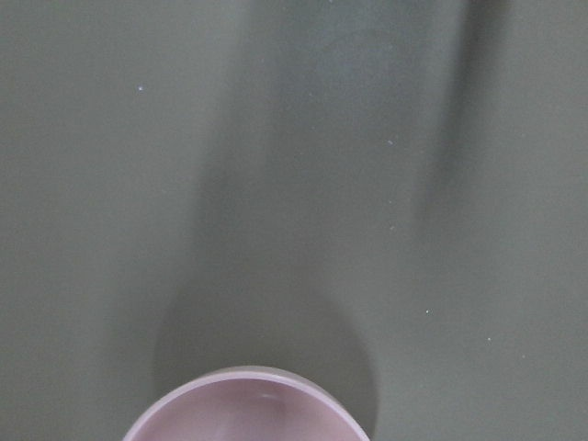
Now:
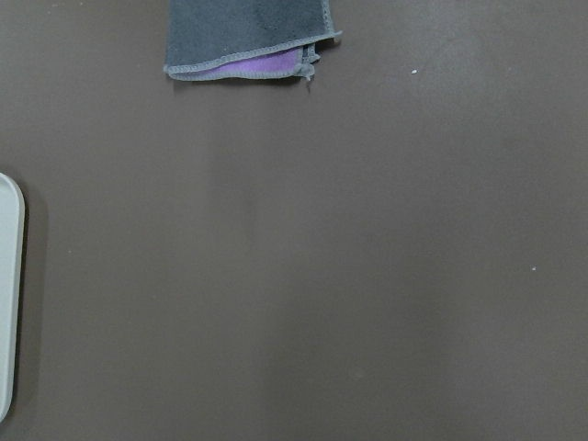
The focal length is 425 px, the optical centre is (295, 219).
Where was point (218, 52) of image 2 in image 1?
out of view
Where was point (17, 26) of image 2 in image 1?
out of view
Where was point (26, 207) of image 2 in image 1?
out of view
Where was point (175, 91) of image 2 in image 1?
out of view
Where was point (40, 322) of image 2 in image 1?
out of view
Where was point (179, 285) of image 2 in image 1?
out of view
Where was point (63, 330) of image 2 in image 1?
out of view
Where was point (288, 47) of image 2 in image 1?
out of view
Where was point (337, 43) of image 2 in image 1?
out of view
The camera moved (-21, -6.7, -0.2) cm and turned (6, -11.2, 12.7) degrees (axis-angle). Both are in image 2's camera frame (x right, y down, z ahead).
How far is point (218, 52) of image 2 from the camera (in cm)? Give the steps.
Match in image 1: out of view, so can't triangulate
Estimated depth ≈ 33.3 cm
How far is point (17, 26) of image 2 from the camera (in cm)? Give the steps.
Match in image 1: out of view, so can't triangulate
Estimated depth ≈ 38.7 cm
